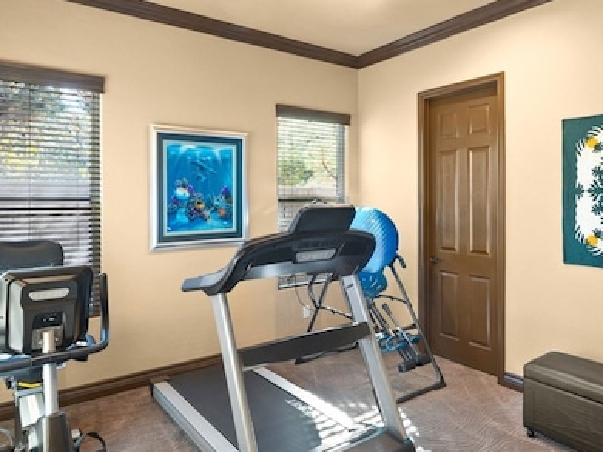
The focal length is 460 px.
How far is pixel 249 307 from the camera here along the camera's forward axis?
4.31 m

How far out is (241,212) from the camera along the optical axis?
13.9 feet

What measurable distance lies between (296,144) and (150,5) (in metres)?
1.76

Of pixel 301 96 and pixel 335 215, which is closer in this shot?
pixel 335 215

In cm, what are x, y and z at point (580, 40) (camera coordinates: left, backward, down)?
(-194, -299, -128)

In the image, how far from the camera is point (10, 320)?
193 centimetres

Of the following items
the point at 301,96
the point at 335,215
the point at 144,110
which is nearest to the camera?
the point at 335,215

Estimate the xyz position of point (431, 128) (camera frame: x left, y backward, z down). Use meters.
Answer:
(-1.24, -4.25, -0.93)

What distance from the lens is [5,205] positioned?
3.24m

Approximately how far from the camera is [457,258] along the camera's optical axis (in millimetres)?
4070

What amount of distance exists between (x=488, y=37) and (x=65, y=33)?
10.6ft

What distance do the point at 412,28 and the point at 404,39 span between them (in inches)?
9.3

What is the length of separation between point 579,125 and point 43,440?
11.3 feet

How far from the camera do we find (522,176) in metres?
3.41

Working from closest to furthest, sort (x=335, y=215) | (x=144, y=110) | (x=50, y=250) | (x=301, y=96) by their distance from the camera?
(x=335, y=215)
(x=50, y=250)
(x=144, y=110)
(x=301, y=96)

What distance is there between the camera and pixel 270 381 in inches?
144

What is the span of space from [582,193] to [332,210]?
200 centimetres

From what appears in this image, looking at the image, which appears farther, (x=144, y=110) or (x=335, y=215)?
(x=144, y=110)

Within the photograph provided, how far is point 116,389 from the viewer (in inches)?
145

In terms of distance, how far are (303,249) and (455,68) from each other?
8.62 feet

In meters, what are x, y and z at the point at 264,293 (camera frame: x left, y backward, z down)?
(0.33, -4.41, 0.63)

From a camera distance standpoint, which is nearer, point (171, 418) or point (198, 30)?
point (171, 418)

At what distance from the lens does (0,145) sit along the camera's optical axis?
10.6 ft
